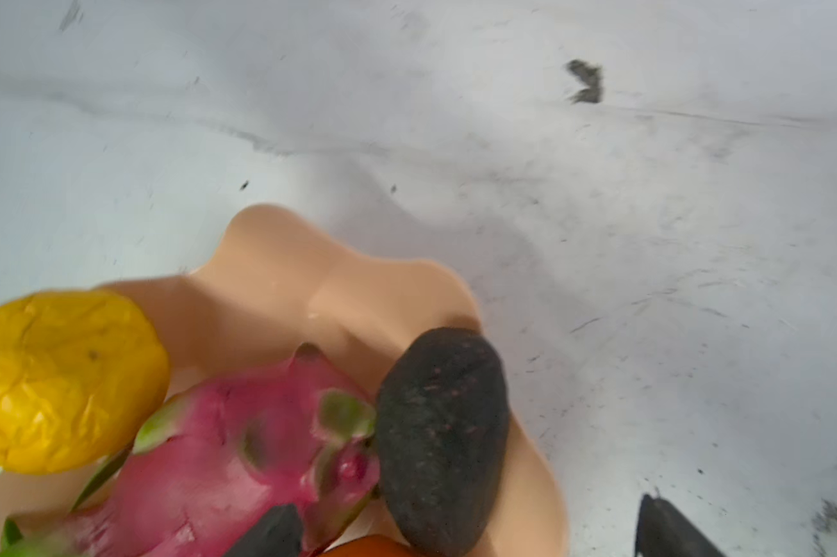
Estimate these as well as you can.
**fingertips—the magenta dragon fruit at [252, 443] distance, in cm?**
9.9

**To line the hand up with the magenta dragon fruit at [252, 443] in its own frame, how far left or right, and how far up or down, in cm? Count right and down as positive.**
-7.6, 3.4

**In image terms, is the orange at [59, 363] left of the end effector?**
yep

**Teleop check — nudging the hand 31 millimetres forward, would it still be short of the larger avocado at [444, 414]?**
yep

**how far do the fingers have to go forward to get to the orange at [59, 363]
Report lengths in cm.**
6.8

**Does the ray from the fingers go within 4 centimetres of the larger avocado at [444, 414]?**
yep

